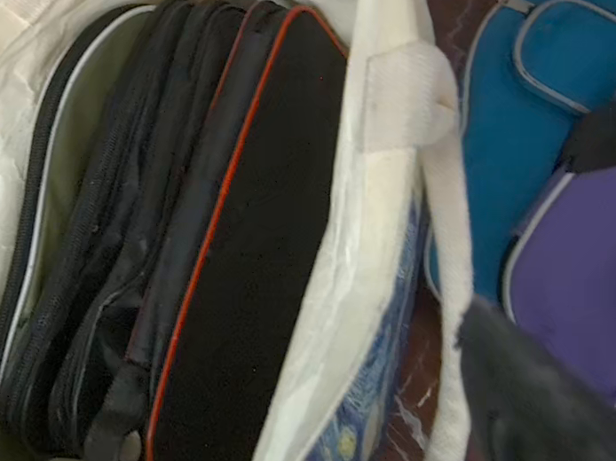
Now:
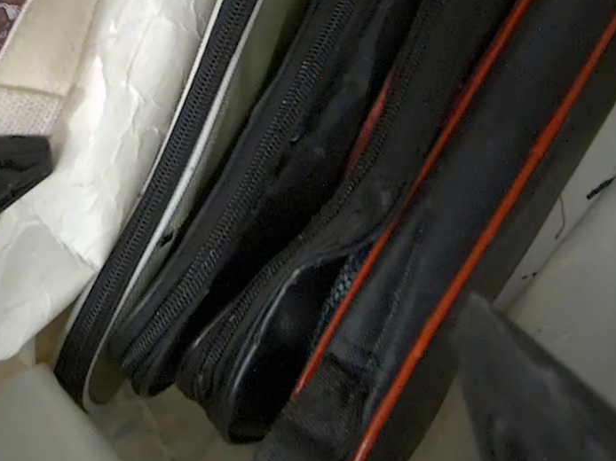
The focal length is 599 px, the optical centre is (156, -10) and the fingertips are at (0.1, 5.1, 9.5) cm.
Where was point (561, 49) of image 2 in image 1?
[228, 129]
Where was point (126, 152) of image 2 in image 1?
out of view
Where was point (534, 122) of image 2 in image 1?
[218, 173]
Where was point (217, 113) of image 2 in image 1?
[40, 226]
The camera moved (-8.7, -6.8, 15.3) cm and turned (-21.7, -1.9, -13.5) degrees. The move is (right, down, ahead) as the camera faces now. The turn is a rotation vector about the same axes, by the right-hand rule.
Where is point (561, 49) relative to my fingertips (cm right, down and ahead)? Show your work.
Match in image 1: (228, 129)
Lens distortion: small
Without the rotation = (228, 129) rotated by (21.7, 1.9, 13.5) degrees = (239, -84)
Disparity in x = 239 - 561 = -322 px
Pixels from centre = 239 - 156 = 83 px
Depth = (focal length * move right - pixels from centre * move ahead) / disparity = (599 * (-8.7) - 83 * 15.3) / (-322) = (-5211.3 - 1269.9) / (-322) = -6481.2 / (-322) = 20.1 cm
Right of the camera ≈ 13.7 cm
Down from the camera ≈ 1.8 cm
Offset = (right, down, depth) - fingertips = (13.7, 1.8, 20.1) - (0.1, 5.1, 9.5) = (13.6, -3.3, 10.6) cm
Between the fingers? no
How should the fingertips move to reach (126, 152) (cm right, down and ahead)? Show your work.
Match in image 1: out of view, so can't triangulate
Depth by eye ≈ 21.0 cm
Right of the camera ≈ -1.0 cm
Down from the camera ≈ 5.3 cm
Offset = (right, down, depth) - fingertips = (-1.0, 5.3, 21.0) - (0.1, 5.1, 9.5) = (-1.1, 0.2, 11.5) cm
Between the fingers? no
